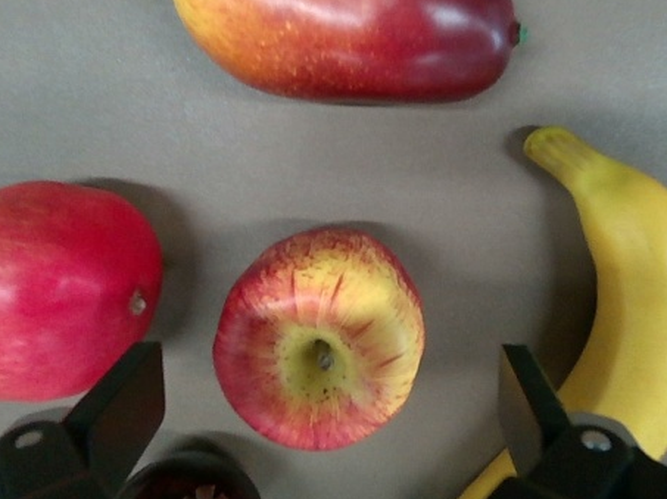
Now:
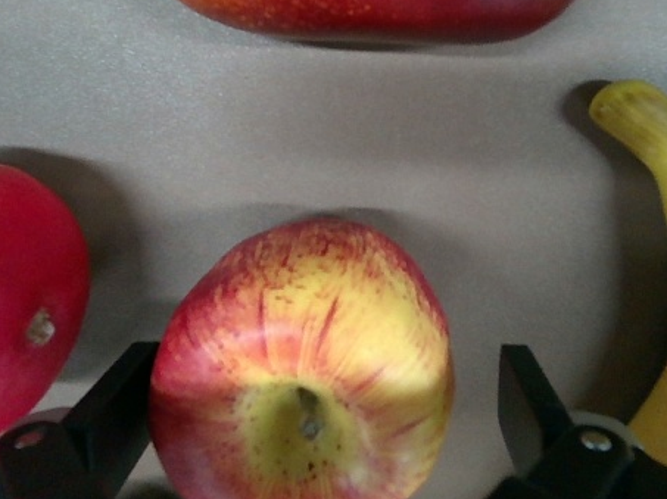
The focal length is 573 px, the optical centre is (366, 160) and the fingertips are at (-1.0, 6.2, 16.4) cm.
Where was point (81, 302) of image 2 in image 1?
[158, 287]
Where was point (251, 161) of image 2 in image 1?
[277, 187]
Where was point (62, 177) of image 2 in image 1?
[141, 199]
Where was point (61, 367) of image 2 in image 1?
[144, 334]
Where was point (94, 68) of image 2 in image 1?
[163, 119]
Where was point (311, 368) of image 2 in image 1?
[326, 320]
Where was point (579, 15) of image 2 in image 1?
[515, 80]
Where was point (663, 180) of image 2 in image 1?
[577, 197]
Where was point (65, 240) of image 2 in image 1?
[148, 243]
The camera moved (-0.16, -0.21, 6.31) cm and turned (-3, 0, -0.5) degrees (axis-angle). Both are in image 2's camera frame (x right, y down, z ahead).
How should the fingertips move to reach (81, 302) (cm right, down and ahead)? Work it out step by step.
Same point in image 1: (158, 287)
Lens distortion: small
Without the rotation = (158, 287) rotated by (3, 0, 0.5) degrees = (159, 254)
Shift in x = 159 - 81 = 78 px
Pixels from centre = 159 - 366 = -207 px
Depth = (focal length × move right - pixels from centre × move ahead) / shift = (573 × (-0.16) - (-207) × 6.31) / 78 = (-91.68 - (-1306.17)) / 78 = 1214.49 / 78 = 15.6 cm
Right of the camera = (x - centre x) × depth / focal length = (81 - 366) × 15.6 / 573 = -7.8 cm
Down from the camera = (y - centre y) × depth / focal length = (302 - 160) × 15.6 / 573 = 3.9 cm
From the fingertips = (right, down, depth) - fingertips = (-7.8, 3.9, 15.6) - (-1.0, 6.2, 16.4) = (-6.8, -2.3, -0.8) cm
If I closed now, would that point be between the fingertips? no
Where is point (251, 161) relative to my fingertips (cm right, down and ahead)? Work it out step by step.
Same point in image 1: (277, 187)
Lens distortion: small
Without the rotation = (277, 187) rotated by (3, 0, 0.5) degrees = (277, 156)
Shift in x = 277 - 251 = 26 px
Pixels from centre = 277 - 366 = -89 px
Depth = (focal length × move right - pixels from centre × move ahead) / shift = (573 × (-0.16) - (-89) × 6.31) / 26 = (-91.68 - (-561.59)) / 26 = 469.91 / 26 = 18.1 cm
Right of the camera = (x - centre x) × depth / focal length = (251 - 366) × 18.1 / 573 = -3.6 cm
Down from the camera = (y - centre y) × depth / focal length = (161 - 160) × 18.1 / 573 = 0.0 cm
From the fingertips = (right, down, depth) - fingertips = (-3.6, 0.0, 18.1) - (-1.0, 6.2, 16.4) = (-2.6, -6.2, 1.7) cm
If I closed now, would that point be between the fingertips? no
